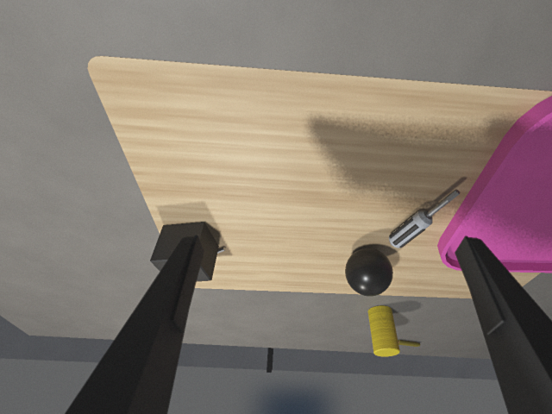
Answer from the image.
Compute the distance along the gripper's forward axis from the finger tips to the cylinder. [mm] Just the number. 88
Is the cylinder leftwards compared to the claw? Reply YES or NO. NO
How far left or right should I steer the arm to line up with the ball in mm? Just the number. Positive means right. 51
